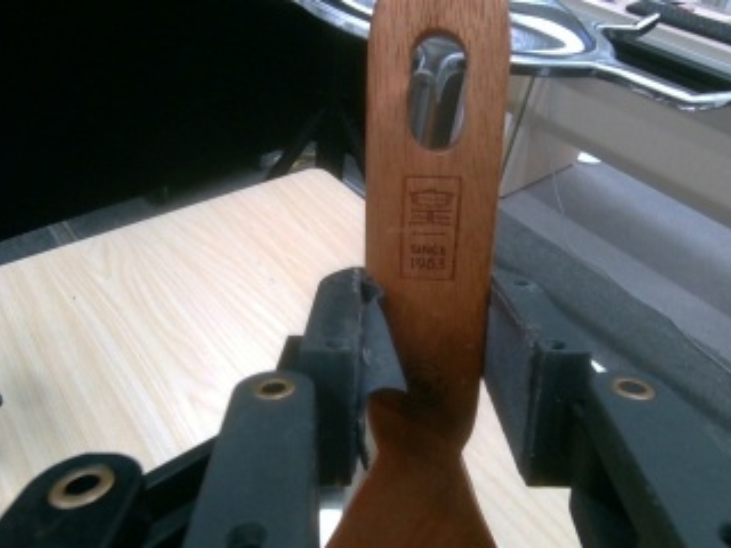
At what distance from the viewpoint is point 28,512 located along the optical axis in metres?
0.053

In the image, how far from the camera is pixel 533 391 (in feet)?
0.250

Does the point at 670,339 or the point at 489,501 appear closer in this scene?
the point at 489,501

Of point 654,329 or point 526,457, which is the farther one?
point 654,329

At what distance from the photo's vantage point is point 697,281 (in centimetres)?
188.7

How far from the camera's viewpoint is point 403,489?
96 millimetres

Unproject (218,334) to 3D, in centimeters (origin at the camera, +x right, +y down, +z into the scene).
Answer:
(-15.7, 6.5, 53.5)

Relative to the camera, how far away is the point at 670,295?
71.36 inches

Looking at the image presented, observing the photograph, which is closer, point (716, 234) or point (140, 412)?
point (140, 412)

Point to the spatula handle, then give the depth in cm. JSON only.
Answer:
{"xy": [435, 229], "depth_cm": 9.5}

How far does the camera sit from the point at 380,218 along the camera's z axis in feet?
0.318

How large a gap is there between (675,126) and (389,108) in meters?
1.763

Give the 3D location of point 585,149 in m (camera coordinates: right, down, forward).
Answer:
(0.800, -0.452, 1.777)

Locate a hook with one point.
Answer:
(437, 85)

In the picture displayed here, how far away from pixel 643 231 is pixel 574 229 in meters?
0.321

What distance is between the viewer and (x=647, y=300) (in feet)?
5.837

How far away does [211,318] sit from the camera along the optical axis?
1.812 ft

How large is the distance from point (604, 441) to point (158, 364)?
50.3cm

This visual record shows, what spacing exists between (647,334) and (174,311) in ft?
5.285
